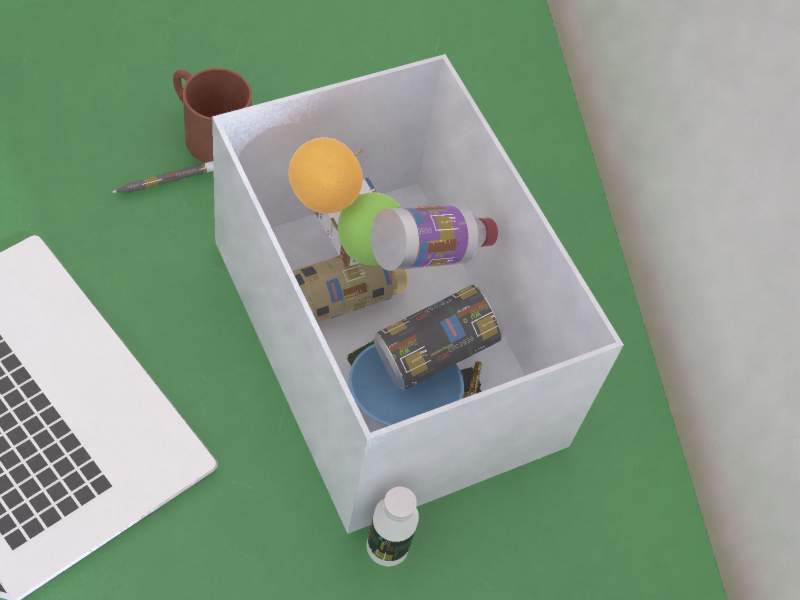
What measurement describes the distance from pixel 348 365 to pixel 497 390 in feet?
0.907

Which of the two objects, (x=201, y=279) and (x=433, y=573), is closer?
(x=433, y=573)

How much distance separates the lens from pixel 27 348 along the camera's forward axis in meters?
1.295

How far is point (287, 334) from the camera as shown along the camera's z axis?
1.212 meters

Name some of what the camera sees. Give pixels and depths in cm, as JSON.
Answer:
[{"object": "can", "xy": [439, 336], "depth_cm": 124.5}]

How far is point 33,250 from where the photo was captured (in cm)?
135.9

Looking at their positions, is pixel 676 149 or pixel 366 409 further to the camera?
pixel 676 149

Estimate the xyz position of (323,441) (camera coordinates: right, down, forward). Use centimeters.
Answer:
(-7.5, 13.9, 121.1)

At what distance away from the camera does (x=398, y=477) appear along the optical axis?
116.6 cm

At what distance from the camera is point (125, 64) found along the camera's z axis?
1.532 metres

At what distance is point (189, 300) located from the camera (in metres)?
1.362

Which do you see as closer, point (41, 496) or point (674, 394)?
point (41, 496)

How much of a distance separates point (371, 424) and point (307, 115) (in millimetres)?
331

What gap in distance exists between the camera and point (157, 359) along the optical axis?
1.319 metres

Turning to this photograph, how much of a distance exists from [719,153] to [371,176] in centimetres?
39.6

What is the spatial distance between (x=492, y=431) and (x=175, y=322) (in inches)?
15.30

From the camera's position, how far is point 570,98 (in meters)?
1.586

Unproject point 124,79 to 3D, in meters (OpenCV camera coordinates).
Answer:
(-0.340, -0.272, 1.519)
